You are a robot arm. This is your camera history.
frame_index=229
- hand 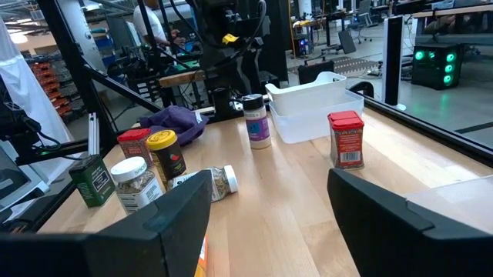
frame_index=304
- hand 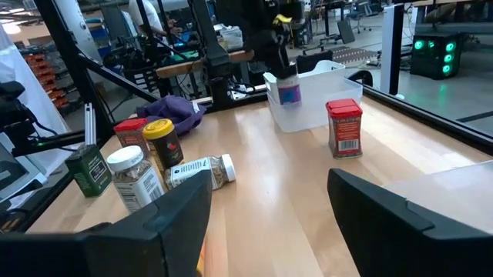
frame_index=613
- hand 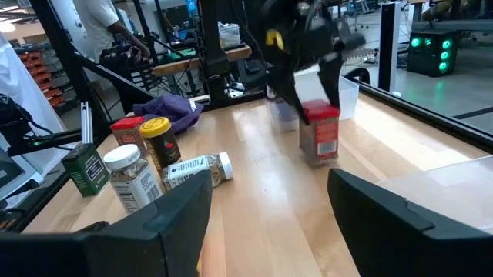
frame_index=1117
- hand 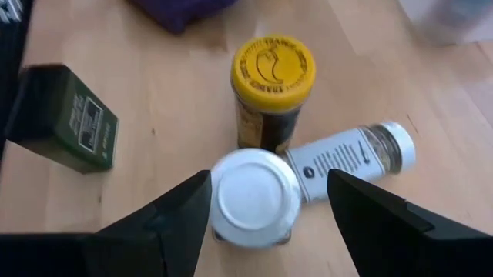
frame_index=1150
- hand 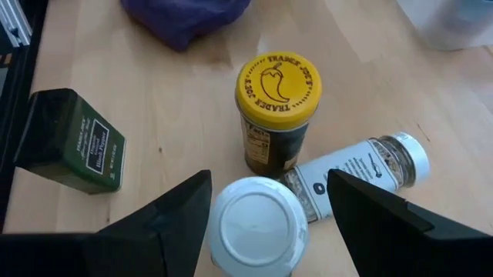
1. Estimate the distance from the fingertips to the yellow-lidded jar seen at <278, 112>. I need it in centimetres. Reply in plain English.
The yellow-lidded jar seen at <278, 112> sits 4.0 centimetres from the gripper's fingertips.
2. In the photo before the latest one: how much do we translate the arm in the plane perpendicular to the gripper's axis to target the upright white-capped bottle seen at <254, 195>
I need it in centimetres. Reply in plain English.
You point straight at the upright white-capped bottle seen at <254, 195> after moving 0.7 centimetres to the left and 1.1 centimetres down.
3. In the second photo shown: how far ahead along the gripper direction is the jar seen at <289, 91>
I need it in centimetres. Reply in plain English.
In the gripper's forward direction, the gap from the tips to the jar seen at <289, 91> measures 40.3 centimetres.
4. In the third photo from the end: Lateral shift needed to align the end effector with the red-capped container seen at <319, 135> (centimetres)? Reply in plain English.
The off-center distance of the red-capped container seen at <319, 135> from the gripper centerline is 9.9 centimetres to the right.
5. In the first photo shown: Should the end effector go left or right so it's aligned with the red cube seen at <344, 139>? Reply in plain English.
With the gripper as reference, the red cube seen at <344, 139> sits to the right.
